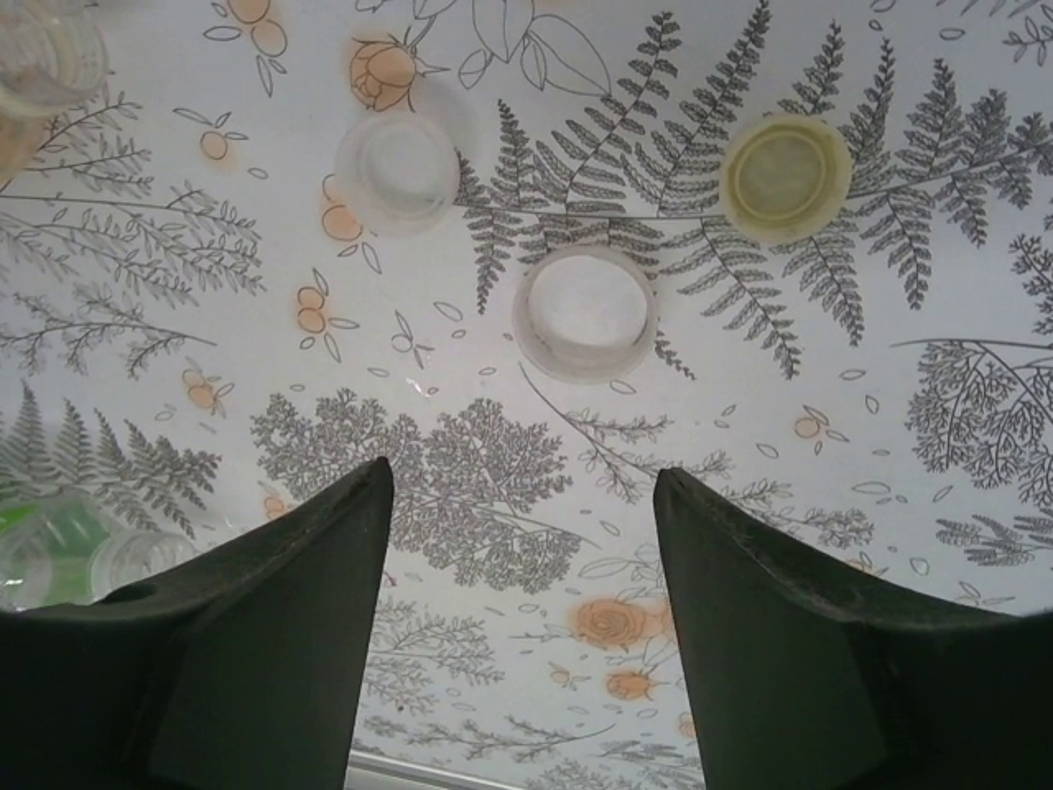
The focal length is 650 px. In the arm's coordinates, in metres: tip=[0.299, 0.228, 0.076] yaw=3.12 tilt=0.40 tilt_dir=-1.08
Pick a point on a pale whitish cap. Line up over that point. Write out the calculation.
Pale whitish cap: at (397, 173)
Where the gripper would land: (561, 370)
Error right in the image ≈ -0.049 m
Error up in the image ≈ 0.054 m
Image right, in the arm's axes = (cos(yaw), sin(yaw)) = (cos(3.12), sin(3.12)) = (-1.000, 0.022)
Image up, in the arm's axes = (-sin(yaw), cos(yaw)) = (-0.022, -1.000)
Move = error right × image right + error up × image up = -0.049 × (-1.000, 0.022) + 0.054 × (-0.022, -1.000) = (0.048, -0.055) m
Goal = tip + move = (0.299, 0.228) + (0.048, -0.055) = (0.347, 0.173) m
Distance to move = √(0.048² + (-0.055)²) = 0.073 m
Lined up before moving (within 0.02 m)? 0.073 ≥ 0.02, so no
